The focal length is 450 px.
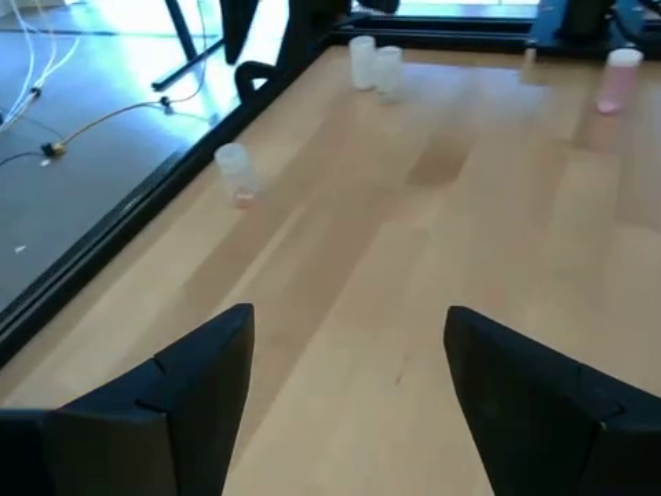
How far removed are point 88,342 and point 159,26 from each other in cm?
380.0

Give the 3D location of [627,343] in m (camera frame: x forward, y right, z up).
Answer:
(0.316, 0.206, -0.067)

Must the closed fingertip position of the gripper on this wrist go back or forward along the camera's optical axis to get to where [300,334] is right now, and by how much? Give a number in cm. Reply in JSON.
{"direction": "forward", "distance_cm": 25.1}

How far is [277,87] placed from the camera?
2.106 ft

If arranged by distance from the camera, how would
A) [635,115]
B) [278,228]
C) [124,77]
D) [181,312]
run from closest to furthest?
1. [181,312]
2. [278,228]
3. [635,115]
4. [124,77]

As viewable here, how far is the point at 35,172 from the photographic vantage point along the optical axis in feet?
7.690

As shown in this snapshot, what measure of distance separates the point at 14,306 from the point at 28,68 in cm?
381.0

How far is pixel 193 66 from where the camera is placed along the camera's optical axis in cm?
293.7

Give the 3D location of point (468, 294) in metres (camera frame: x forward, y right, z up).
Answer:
(0.364, 0.111, -0.037)

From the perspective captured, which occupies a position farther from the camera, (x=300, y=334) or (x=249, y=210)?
(x=249, y=210)

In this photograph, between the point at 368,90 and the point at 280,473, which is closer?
the point at 280,473

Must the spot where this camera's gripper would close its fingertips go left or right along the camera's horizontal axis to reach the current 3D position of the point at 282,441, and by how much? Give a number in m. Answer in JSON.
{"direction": "left", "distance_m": 0.038}

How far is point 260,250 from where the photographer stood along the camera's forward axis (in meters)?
0.433

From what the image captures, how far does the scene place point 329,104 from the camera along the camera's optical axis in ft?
1.993

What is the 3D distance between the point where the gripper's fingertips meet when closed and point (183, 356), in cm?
4.5

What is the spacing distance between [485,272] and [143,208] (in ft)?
1.166

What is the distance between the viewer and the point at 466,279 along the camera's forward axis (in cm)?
37.5

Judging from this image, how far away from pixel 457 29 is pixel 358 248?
0.454 m

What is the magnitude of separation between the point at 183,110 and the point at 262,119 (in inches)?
85.15

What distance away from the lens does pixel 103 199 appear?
2085 millimetres

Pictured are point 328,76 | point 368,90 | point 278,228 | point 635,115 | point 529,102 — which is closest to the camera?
point 278,228

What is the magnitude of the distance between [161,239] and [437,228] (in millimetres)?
283

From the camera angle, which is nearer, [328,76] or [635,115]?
[635,115]

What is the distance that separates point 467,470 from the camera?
0.274 metres

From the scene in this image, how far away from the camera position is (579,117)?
505 mm

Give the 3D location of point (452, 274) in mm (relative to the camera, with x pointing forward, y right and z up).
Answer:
(380, 102, -23)

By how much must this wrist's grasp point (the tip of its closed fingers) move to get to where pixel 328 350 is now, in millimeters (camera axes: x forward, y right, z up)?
(236, -7, -59)
